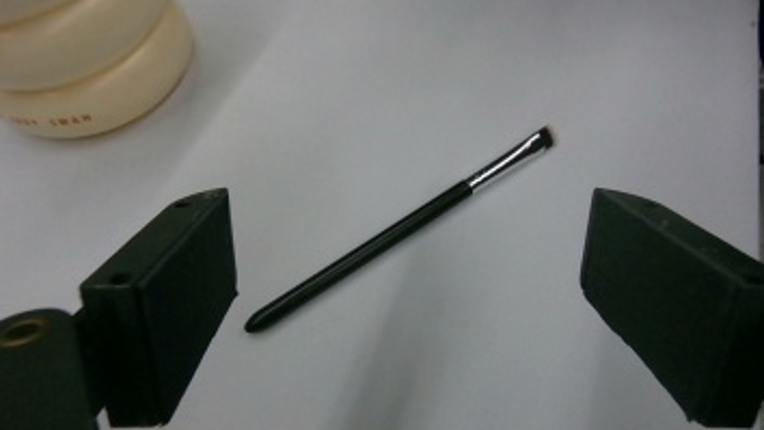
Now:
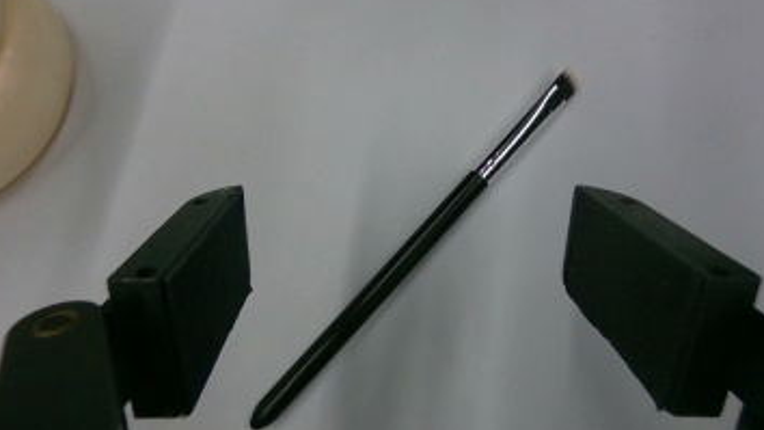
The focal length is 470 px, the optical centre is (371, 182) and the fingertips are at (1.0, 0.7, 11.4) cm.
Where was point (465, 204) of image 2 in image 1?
[452, 201]
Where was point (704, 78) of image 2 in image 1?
[658, 152]
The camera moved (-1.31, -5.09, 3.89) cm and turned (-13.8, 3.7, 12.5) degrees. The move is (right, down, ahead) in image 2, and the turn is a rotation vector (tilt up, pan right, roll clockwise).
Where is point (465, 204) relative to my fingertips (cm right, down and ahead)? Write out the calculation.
Same point in image 1: (452, 201)
Lens distortion: small
Corrected for the turn = (452, 201) rotated by (13.8, -3.7, -12.5) degrees = (412, 73)
Parallax in y = 73 - 204 = -131 px
Pixels from centre = 73 - 182 = -109 px
Depth = (focal length * move down - pixels from centre * move ahead) / parallax = (470 * (-5.09) - (-109) * 3.89) / (-131) = (-2392.3 - (-424.01)) / (-131) = -1968.29 / (-131) = 15.0 cm
Right of the camera = (x - centre x) * depth / focal length = (465 - 371) * 15.0 / 470 = 3.0 cm
Down from the camera = (y - centre y) * depth / focal length = (204 - 182) * 15.0 / 470 = 0.7 cm
Offset = (right, down, depth) - fingertips = (3.0, 0.7, 15.0) - (1.0, 0.7, 11.4) = (2.0, 0.0, 3.6) cm
Is that point where the fingertips would close? no
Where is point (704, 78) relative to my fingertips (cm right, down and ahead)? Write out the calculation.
Same point in image 1: (658, 152)
Lens distortion: small
Corrected for the turn = (658, 152) rotated by (13.8, -3.7, -12.5) degrees = (608, -23)
Parallax in y = -23 - 78 = -101 px
Pixels from centre = -23 - 182 = -205 px
Depth = (focal length * move down - pixels from centre * move ahead) / parallax = (470 * (-5.09) - (-205) * 3.89) / (-101) = (-2392.3 - (-797.45)) / (-101) = -1594.85 / (-101) = 15.8 cm
Right of the camera: about 11.4 cm
Down from the camera: about -3.5 cm
Offset = (right, down, depth) - fingertips = (11.4, -3.5, 15.8) - (1.0, 0.7, 11.4) = (10.4, -4.2, 4.4) cm
Is that point where the fingertips would close? no
